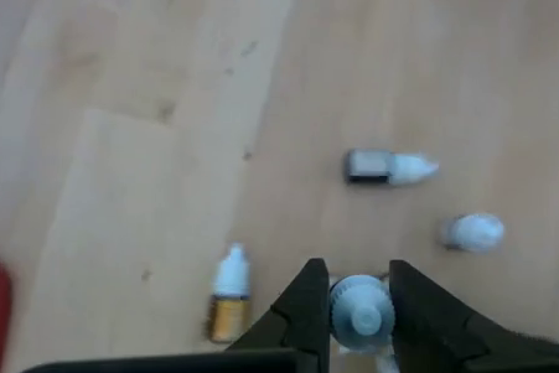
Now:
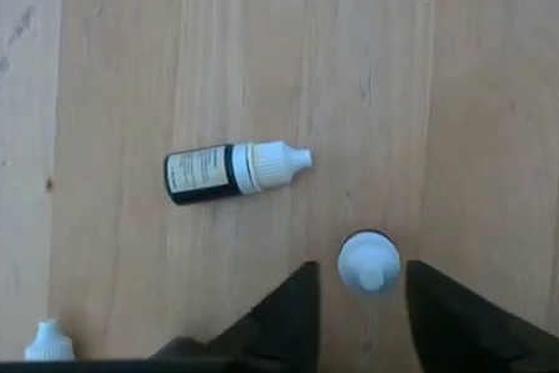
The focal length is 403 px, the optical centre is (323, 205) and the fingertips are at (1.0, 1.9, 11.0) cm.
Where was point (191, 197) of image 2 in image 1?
[359, 180]
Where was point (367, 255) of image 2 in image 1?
[482, 226]
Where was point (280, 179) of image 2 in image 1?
[415, 179]
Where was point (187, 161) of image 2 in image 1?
[365, 157]
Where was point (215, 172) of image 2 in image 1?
[379, 167]
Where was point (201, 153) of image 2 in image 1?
[374, 153]
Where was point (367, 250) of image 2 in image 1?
[482, 224]
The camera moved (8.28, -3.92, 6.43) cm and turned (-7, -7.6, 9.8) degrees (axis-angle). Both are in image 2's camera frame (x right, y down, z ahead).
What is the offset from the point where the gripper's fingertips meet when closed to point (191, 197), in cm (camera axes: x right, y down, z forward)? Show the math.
Match in image 1: (359, 180)
Lens distortion: small
With the camera's turn undone = (359, 180) rotated by (7, 7.6, -9.8) degrees = (405, 118)
Parallax in x = 405 - 191 = 214 px
Pixels from centre = 405 - 323 = 82 px
Depth = (focal length · move right - pixels from centre · move ahead) / parallax = (403 · 8.28 - 82 · 6.43) / 214 = (3336.84 - 527.26) / 214 = 2809.58 / 214 = 13.1 cm
Right of the camera = (x - centre x) · depth / focal length = (191 - 323) · 13.1 / 403 = -4.3 cm
Down from the camera = (y - centre y) · depth / focal length = (197 - 205) · 13.1 / 403 = -0.3 cm
Offset = (right, down, depth) - fingertips = (-4.3, -0.3, 13.1) - (1.0, 1.9, 11.0) = (-5.3, -2.2, 2.1) cm
Between the fingers? no
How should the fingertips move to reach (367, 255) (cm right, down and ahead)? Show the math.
Match in image 1: (482, 226)
Lens distortion: small
With the camera's turn undone = (482, 226) rotated by (7, 7.6, -9.8) degrees = (546, 142)
Parallax in x = 546 - 367 = 179 px
Pixels from centre = 546 - 323 = 223 px
Depth = (focal length · move right - pixels from centre · move ahead) / parallax = (403 · 8.28 - 223 · 6.43) / 179 = (3336.84 - 1433.89) / 179 = 1902.95 / 179 = 10.6 cm
Right of the camera = (x - centre x) · depth / focal length = (367 - 323) · 10.6 / 403 = 1.2 cm
Down from the camera = (y - centre y) · depth / focal length = (255 - 205) · 10.6 / 403 = 1.3 cm
Offset = (right, down, depth) - fingertips = (1.2, 1.3, 10.6) - (1.0, 1.9, 11.0) = (0.2, -0.6, -0.4) cm
Between the fingers? yes
